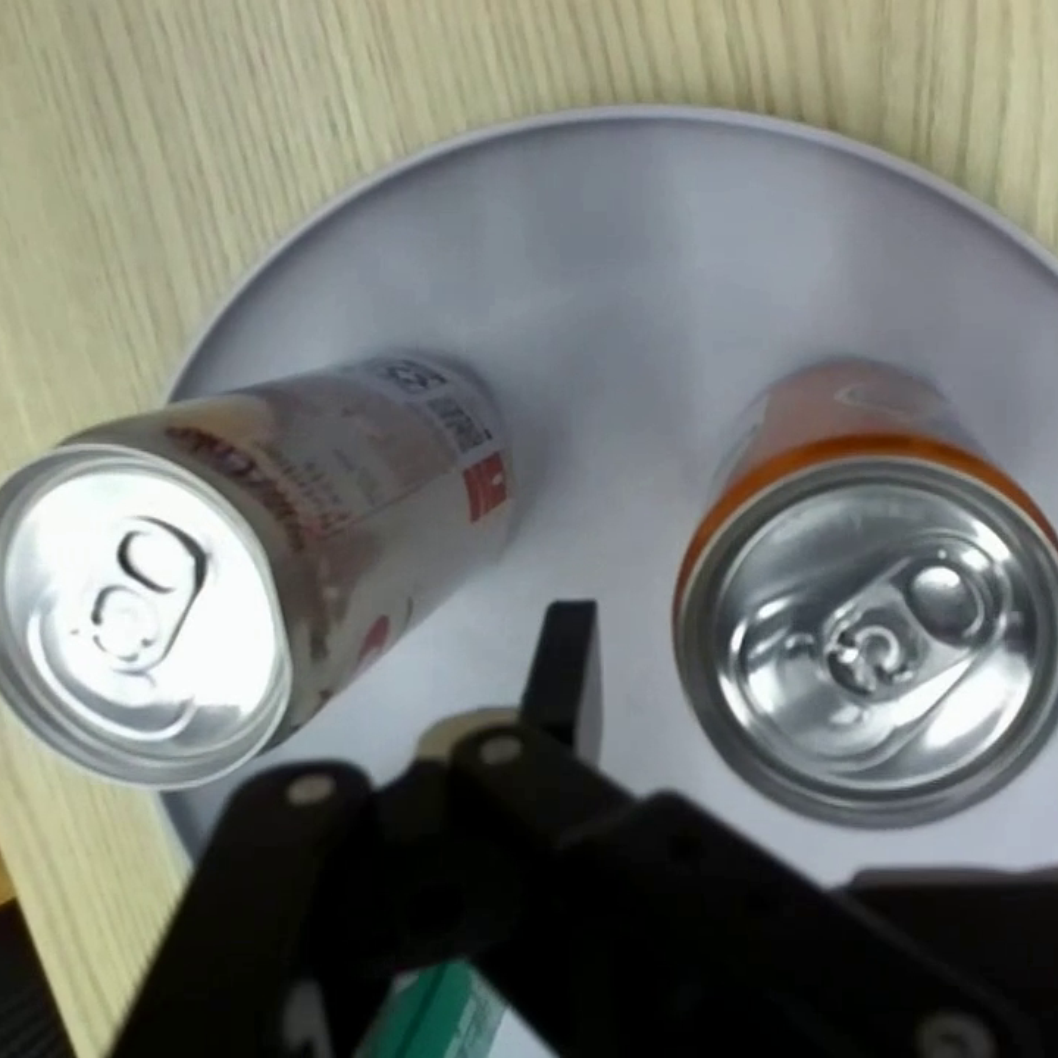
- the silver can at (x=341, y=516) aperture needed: 5.1 centimeters.
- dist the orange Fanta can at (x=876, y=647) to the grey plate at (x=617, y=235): 12.7 centimeters.
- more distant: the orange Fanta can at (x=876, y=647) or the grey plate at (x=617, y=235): The grey plate.
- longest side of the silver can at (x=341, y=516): 11.2 centimeters.
